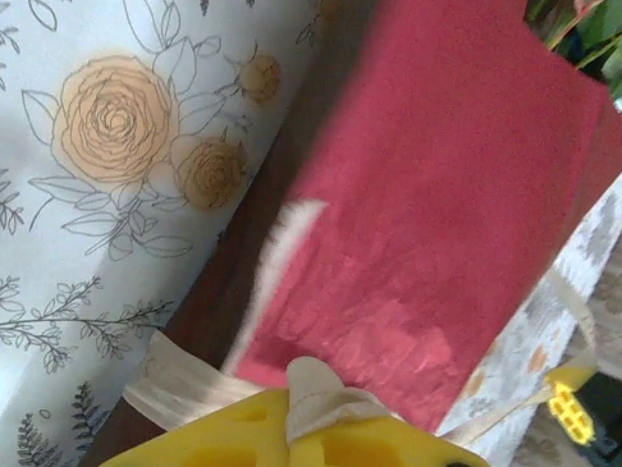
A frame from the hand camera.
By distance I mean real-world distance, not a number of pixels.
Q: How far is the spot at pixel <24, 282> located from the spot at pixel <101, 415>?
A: Approx. 6.6 centimeters
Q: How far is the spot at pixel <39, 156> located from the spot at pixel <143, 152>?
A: Approx. 3.3 centimeters
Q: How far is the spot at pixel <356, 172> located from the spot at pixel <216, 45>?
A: Approx. 7.4 centimeters
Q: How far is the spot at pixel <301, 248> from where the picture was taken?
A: Approx. 19.4 centimeters
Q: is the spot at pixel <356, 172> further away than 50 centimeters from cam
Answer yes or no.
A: No
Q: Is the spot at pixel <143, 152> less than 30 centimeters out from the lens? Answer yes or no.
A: Yes
